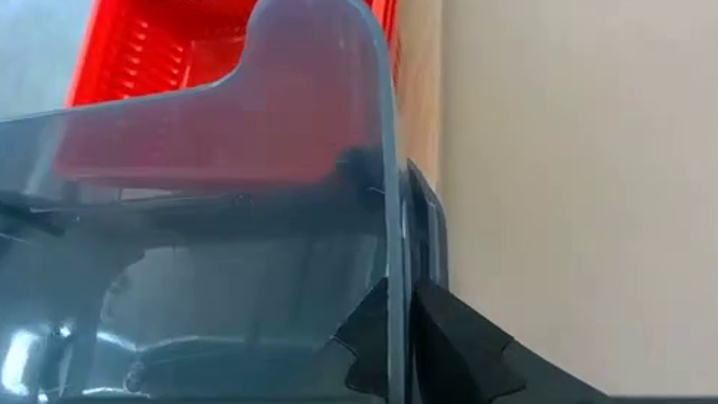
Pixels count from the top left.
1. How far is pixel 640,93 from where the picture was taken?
28.2 cm
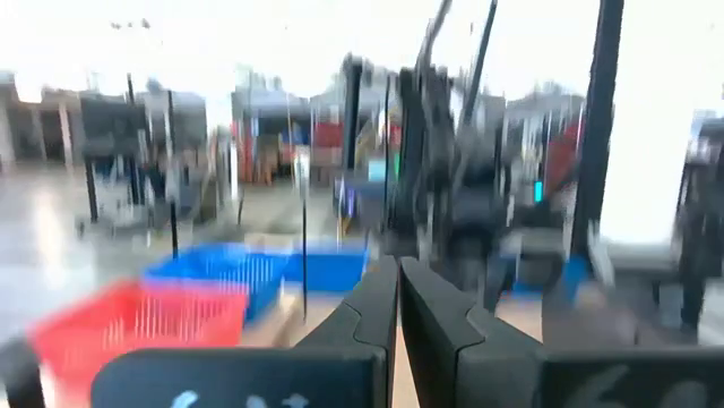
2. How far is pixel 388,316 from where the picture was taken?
6.8 cm
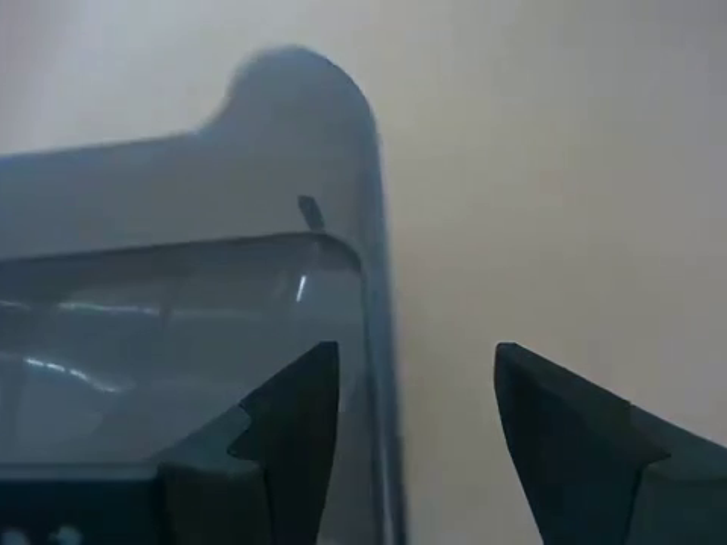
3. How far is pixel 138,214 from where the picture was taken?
19.5 cm
